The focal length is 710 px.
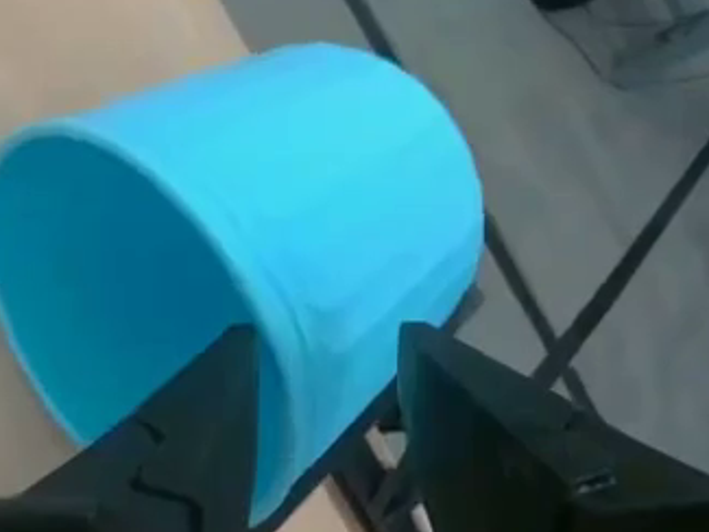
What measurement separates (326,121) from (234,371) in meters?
0.064

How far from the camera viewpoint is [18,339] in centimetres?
15.4

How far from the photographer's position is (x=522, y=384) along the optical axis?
0.086 meters

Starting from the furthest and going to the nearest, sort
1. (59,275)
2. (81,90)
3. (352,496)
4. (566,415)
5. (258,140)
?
(352,496) > (81,90) > (59,275) > (258,140) > (566,415)

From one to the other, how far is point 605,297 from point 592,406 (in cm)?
37.6

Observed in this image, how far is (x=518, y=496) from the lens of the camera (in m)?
0.071

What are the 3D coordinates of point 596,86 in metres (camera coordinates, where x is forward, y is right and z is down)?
(2.695, 0.874, -0.663)

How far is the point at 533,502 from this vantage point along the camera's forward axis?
6.8 centimetres

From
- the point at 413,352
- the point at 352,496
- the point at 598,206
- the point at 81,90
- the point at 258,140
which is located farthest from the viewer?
the point at 598,206

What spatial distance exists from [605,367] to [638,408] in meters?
0.179

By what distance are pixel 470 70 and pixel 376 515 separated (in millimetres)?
1974

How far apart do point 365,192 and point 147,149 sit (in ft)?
0.136

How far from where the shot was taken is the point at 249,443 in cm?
8.4

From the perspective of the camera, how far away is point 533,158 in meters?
2.286

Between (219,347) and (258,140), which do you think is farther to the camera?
(258,140)

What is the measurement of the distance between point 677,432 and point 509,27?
4.610ft

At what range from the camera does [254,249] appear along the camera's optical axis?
10.9 centimetres

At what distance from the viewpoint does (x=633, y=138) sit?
2.774 meters

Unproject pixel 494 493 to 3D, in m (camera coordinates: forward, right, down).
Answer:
(0.076, 0.014, 0.023)

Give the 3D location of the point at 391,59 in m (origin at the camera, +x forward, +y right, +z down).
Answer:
(1.961, 0.097, -0.570)

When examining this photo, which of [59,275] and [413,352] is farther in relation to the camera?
[59,275]

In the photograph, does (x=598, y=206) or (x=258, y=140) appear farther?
(x=598, y=206)

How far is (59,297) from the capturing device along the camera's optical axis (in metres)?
0.155
